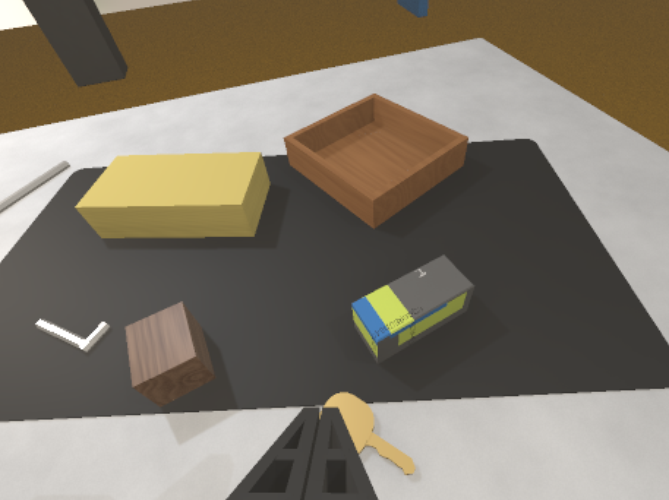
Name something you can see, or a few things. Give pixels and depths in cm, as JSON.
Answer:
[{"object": "box", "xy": [412, 307], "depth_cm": 19.3}, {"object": "hex key", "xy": [73, 336], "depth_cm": 23.3}, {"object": "block", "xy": [167, 354], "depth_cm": 19.1}, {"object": "tray", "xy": [375, 157], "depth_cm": 32.1}]

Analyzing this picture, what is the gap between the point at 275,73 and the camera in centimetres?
235.5

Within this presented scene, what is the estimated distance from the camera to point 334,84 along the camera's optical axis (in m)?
0.429

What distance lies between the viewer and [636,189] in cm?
26.9

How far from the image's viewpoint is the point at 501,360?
19.9cm

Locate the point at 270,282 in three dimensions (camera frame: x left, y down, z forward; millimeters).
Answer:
(42, 21, 249)

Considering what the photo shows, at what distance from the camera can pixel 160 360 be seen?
0.622 ft

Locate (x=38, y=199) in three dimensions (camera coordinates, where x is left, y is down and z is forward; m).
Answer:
(0.262, -0.047, 0.336)

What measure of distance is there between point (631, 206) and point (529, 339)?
0.497ft

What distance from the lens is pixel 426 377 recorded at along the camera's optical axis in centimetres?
19.8

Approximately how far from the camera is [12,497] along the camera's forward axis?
0.188 metres

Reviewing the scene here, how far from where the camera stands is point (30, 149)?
1.290ft

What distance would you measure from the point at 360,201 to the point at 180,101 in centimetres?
30.3

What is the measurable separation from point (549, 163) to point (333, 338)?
241 mm

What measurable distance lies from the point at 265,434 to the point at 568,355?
6.56 inches

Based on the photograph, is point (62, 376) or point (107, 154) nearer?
point (62, 376)
